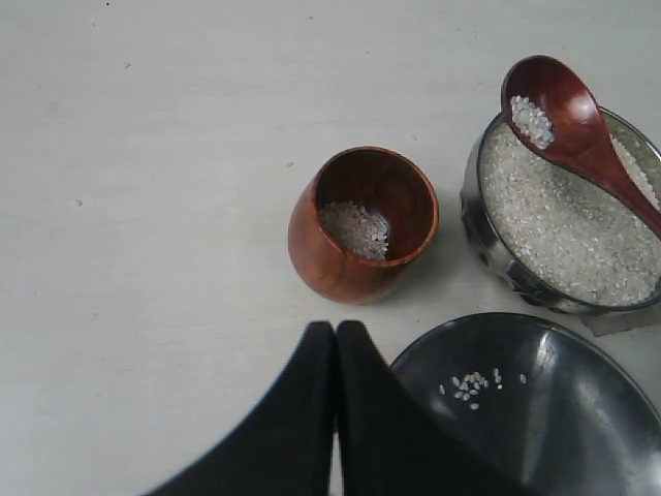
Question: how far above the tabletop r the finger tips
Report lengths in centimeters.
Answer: I'd estimate 17.2 cm.

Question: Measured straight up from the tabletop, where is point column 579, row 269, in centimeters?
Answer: It's 6.1 cm up.

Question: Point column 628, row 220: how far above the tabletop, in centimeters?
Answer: Its height is 5.7 cm.

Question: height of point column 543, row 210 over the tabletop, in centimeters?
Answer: It's 5.6 cm up.

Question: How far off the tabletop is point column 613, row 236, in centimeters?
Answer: It's 5.9 cm up.

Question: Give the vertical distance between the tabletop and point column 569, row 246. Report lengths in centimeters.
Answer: It's 5.9 cm up.

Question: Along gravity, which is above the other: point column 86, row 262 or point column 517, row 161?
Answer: It's point column 517, row 161.

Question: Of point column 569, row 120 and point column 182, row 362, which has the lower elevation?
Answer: It's point column 182, row 362.

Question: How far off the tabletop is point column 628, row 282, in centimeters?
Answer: It's 6.0 cm up.

